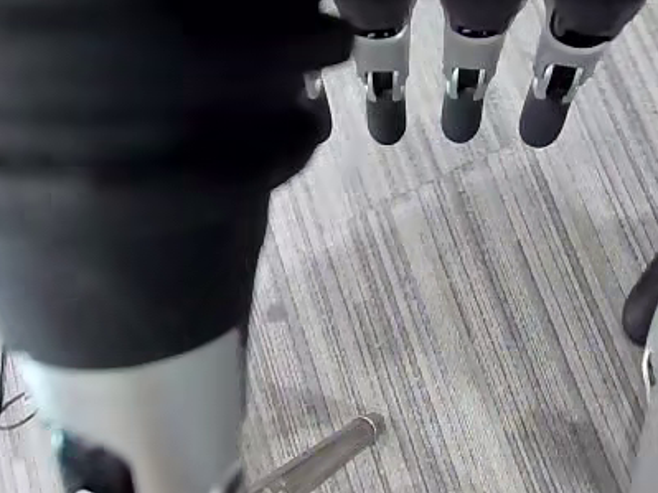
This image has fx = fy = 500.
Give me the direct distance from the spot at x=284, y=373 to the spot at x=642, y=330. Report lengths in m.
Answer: About 0.446 m, straight-line.
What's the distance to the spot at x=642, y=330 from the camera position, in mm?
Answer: Depth: 482 mm.
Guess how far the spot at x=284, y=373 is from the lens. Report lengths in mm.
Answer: The camera is 699 mm from the spot at x=284, y=373.
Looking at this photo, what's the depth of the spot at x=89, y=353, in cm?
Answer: About 6.9 cm.
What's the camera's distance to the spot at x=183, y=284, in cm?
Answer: Depth: 6.6 cm.
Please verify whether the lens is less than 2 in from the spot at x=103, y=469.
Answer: Nope.
